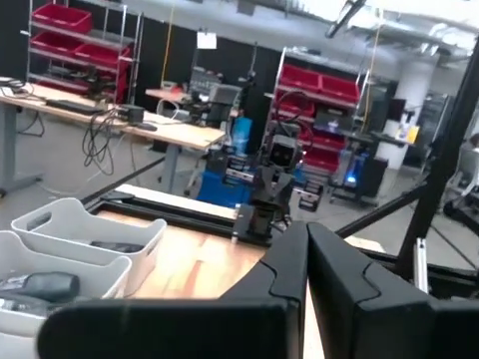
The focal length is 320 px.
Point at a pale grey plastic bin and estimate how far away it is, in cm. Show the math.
Location: (57, 229)
Edge pixels: (41, 207), (155, 263)
Apparent size = √((155 − 41)² + (263 − 207)²) = 127 px
True size ≈ 20.7 cm
Depth = focal length × true size ÷ apparent size = 320 × 20.7 ÷ 127 = 52.2 cm
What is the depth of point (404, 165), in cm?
386.0
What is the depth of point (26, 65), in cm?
402.4
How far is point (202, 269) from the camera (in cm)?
61.3
